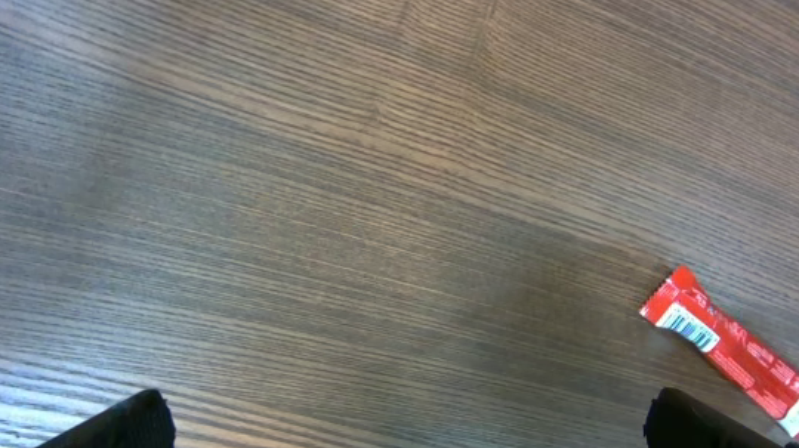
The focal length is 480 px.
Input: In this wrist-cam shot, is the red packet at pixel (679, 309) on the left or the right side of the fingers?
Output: Right.
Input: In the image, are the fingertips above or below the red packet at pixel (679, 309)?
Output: Below.
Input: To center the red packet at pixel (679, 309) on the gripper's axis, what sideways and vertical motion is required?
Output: Right: 14.7 cm, then down: 7.4 cm.
